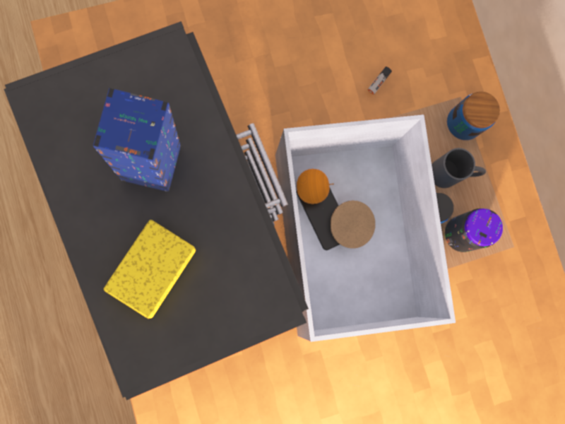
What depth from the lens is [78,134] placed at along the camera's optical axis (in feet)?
3.168

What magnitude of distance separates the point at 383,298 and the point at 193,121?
25.33 inches

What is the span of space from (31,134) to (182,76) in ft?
0.740

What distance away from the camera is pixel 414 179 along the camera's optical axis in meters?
1.342

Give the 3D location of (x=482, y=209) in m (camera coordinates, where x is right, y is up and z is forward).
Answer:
(0.389, 0.005, 1.341)

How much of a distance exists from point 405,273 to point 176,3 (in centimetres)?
75.7

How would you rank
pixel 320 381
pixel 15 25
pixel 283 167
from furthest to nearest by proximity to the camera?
pixel 15 25 → pixel 320 381 → pixel 283 167

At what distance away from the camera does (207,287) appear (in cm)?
95.2

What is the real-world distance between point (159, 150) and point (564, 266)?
1.498m

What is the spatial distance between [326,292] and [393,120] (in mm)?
389

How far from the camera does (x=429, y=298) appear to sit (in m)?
1.332

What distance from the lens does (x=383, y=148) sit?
147.7 cm

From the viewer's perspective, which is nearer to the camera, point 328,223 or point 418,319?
point 418,319

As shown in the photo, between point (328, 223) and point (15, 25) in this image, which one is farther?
point (15, 25)

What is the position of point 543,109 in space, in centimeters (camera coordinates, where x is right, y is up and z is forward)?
(68.7, 27.1, 181.6)

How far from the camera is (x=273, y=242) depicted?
980mm

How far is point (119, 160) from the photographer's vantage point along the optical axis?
0.804 m

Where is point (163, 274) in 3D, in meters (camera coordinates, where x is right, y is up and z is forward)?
(-0.158, -0.083, 0.915)

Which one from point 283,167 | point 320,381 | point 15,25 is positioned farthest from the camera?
point 15,25

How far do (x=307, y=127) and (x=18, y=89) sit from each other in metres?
0.501

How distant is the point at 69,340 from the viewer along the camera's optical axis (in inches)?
84.89

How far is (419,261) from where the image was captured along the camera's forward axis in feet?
4.493

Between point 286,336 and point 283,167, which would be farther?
point 286,336
